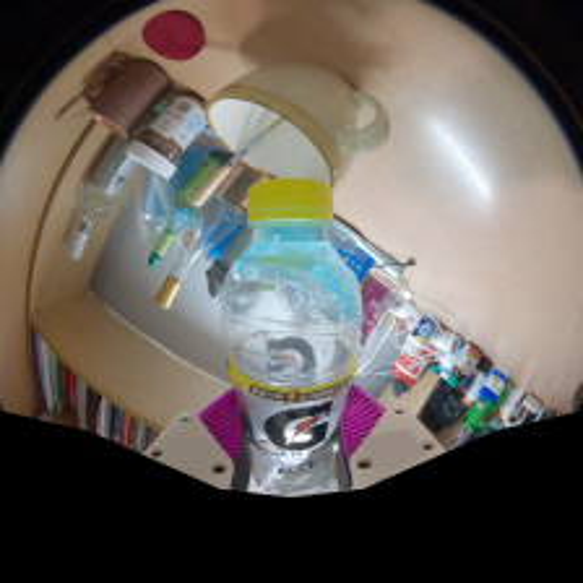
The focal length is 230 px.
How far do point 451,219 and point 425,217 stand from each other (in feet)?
0.11

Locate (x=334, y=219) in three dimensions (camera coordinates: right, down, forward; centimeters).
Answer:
(7.0, -11.9, 36.9)

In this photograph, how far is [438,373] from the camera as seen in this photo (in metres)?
0.57

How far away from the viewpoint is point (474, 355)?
1.296ft

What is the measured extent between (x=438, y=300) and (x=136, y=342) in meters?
0.69

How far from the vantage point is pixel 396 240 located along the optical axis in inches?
11.45

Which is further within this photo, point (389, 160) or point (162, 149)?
point (162, 149)

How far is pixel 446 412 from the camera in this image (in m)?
0.59

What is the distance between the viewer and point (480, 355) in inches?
15.56

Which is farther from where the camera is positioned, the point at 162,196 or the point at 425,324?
the point at 425,324

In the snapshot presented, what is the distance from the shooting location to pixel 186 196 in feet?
1.13

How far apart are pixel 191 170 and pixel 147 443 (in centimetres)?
57.2

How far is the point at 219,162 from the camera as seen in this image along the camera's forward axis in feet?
1.11

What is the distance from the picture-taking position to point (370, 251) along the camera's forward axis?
37.9 cm

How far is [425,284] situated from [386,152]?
0.920 ft

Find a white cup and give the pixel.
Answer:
[292, 126]

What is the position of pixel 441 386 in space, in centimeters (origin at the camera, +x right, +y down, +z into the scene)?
(48.7, 31.7, 57.7)

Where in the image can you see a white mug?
[334,118]

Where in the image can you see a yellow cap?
[290, 201]

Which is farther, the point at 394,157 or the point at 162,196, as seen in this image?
the point at 162,196
